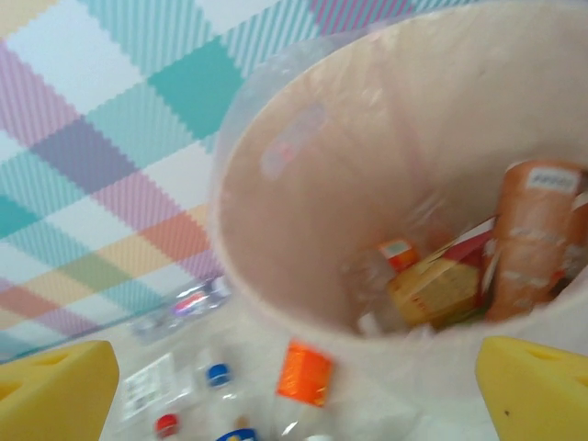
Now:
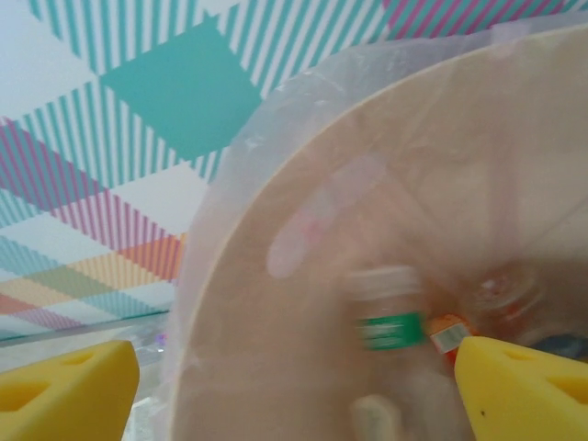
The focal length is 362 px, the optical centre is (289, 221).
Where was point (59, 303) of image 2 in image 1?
[80, 300]
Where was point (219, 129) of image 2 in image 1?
[221, 112]
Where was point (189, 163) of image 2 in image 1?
[200, 141]
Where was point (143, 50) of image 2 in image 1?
[175, 59]
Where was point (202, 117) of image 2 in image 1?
[210, 104]
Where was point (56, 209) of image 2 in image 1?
[95, 193]
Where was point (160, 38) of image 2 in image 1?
[186, 51]
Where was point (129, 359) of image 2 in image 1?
on the gripper
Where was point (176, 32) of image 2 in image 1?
[196, 47]
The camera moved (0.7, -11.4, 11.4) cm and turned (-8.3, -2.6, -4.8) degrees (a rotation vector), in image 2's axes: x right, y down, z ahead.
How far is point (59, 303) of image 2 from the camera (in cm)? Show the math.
Match in image 1: (80, 300)
Lens distortion: small
Without the rotation = (80, 300) rotated by (8.3, 2.6, 4.8) degrees = (101, 229)
Shift in y = 229 - 303 = -74 px
Pixels from centre = 229 - 221 = 8 px
Depth = (focal length * move down - pixels from centre * move ahead) / shift = (362 * (-11.4) - 8 * 11.4) / (-74) = (-4126.8 - 91.2) / (-74) = -4218 / (-74) = 57.0 cm
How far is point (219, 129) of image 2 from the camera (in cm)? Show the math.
Match in image 1: (221, 112)
Lens distortion: small
Without the rotation = (221, 112) rotated by (8.3, 2.6, 4.8) degrees = (247, 48)
Shift in y = 48 - 129 = -81 px
Pixels from centre = 48 - 221 = -173 px
Depth = (focal length * move down - pixels from centre * move ahead) / shift = (362 * (-11.4) - (-173) * 11.4) / (-81) = (-4126.8 - (-1972.2)) / (-81) = -2154.6 / (-81) = 26.6 cm
